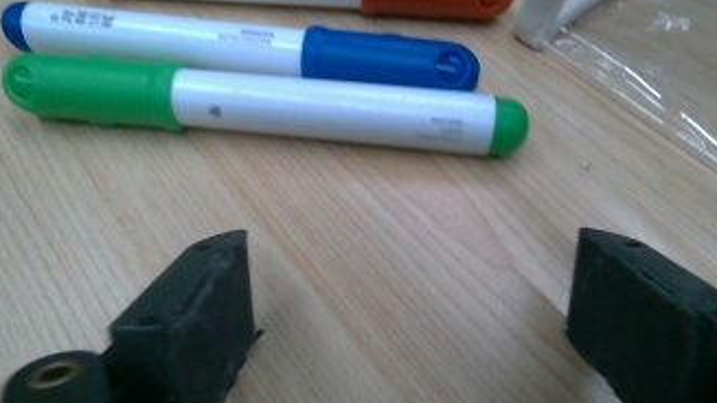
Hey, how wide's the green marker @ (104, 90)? Around 0.6 in across.
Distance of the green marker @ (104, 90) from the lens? About 4.8 in from the camera.
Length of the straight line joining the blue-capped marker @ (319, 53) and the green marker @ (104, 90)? The distance is about 2.2 in.
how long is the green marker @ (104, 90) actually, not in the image Around 5.3 in long.
